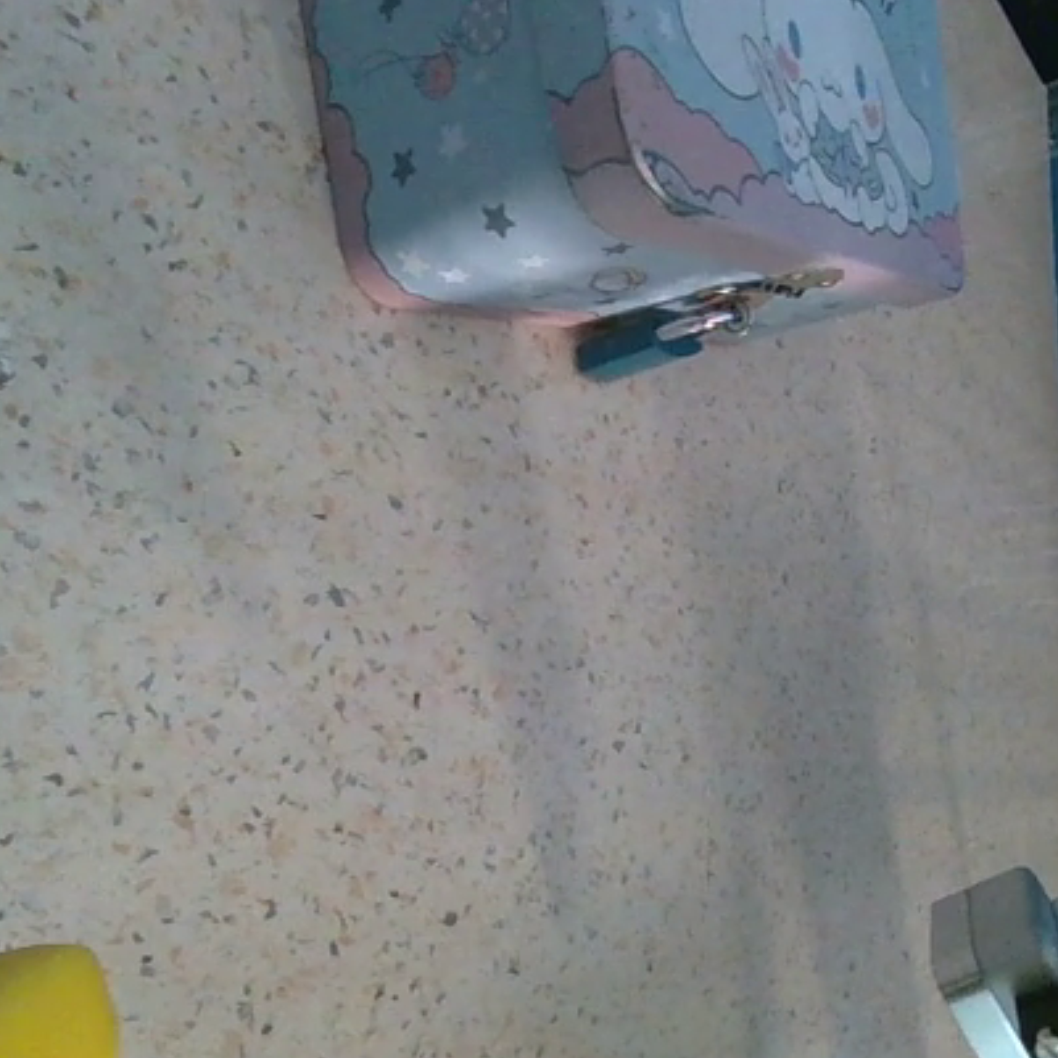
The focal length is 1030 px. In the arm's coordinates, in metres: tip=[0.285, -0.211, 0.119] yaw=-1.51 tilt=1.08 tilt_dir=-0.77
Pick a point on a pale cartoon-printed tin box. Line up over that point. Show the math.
Pale cartoon-printed tin box: at (660, 172)
Going straight down, the gripper lands at: (47, 915)
Offset right in the image ≈ 0.053 m
Offset up in the image ≈ 0.122 m
Image right, in the arm's axes = (cos(yaw), sin(yaw)) = (cos(-1.51), sin(-1.51)) = (0.061, -0.998)
Image up, in the arm's axes = (-sin(yaw), cos(yaw)) = (0.998, 0.061)
Move = offset right × image right + offset up × image up = 0.053 × (0.061, -0.998) + 0.122 × (0.998, 0.061) = (0.125, -0.045) m
Goal = tip + move = (0.285, -0.211) + (0.125, -0.045) = (0.410, -0.256) m
Length of the move = √(0.125² + (-0.045)²) = 0.133 m
Lined up already (within 0.02 m)? 0.133 ≥ 0.02, so no
